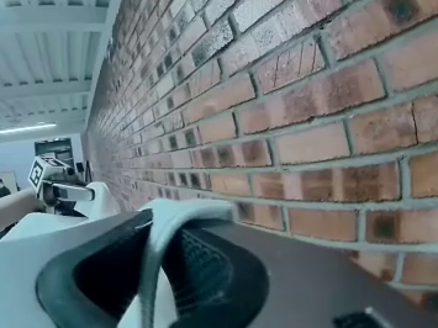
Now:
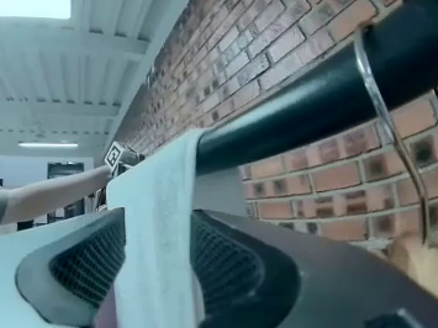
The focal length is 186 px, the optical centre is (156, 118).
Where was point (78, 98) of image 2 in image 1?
[45, 76]
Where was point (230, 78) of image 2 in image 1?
[183, 54]
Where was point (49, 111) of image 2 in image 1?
[19, 95]
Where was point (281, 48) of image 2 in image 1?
[252, 10]
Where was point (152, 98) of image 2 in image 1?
[113, 74]
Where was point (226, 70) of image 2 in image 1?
[179, 43]
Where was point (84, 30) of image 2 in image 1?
[33, 4]
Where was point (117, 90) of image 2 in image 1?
[85, 63]
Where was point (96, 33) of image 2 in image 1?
[48, 6]
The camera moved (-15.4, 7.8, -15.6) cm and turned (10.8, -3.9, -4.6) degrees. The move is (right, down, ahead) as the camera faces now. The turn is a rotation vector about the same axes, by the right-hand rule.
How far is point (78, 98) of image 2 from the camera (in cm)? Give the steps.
In image 1: (45, 76)
Lens distortion: too large to triangulate
Depth ≈ 265.5 cm
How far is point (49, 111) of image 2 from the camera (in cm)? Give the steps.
In image 1: (19, 95)
Lens distortion: too large to triangulate
Depth ≈ 264.7 cm
